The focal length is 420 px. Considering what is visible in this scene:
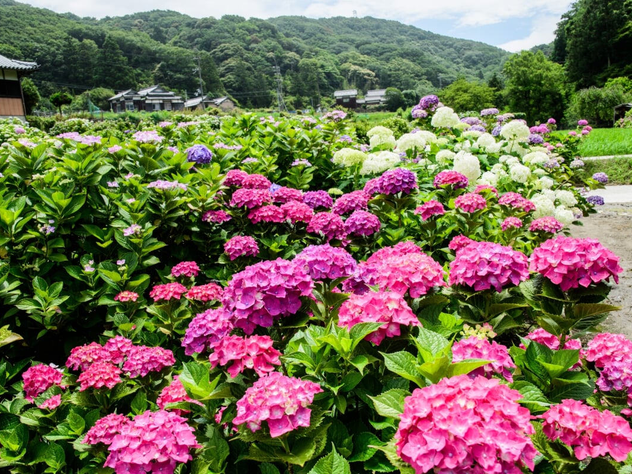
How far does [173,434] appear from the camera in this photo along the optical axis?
117 centimetres

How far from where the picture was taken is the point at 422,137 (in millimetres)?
4189

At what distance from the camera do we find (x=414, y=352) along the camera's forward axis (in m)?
1.44

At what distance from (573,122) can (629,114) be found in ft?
36.1

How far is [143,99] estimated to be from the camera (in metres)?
61.2

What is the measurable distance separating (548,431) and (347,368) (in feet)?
1.84

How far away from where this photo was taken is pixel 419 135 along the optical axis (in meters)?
4.14

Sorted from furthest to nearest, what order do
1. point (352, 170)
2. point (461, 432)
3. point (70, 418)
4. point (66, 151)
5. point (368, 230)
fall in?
point (352, 170) > point (66, 151) > point (368, 230) > point (70, 418) > point (461, 432)

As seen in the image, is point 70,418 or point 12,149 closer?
point 70,418

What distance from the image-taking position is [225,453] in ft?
3.94

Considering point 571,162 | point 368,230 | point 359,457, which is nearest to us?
point 359,457

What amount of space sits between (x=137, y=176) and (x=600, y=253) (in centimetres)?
253

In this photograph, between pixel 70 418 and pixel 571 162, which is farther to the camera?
pixel 571 162

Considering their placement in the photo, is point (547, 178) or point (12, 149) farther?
point (547, 178)

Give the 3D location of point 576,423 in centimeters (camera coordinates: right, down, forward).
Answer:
(63, 45, 99)

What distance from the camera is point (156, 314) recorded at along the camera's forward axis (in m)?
2.08

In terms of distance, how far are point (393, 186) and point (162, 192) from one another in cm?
140

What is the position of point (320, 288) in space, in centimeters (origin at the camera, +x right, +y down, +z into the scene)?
(2, 21, 173)

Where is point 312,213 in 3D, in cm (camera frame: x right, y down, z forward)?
(-2, -14, 252)

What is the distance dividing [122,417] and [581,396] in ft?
4.77

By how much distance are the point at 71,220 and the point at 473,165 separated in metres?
2.84

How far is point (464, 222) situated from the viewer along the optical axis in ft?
8.69

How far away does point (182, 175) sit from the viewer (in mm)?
3061
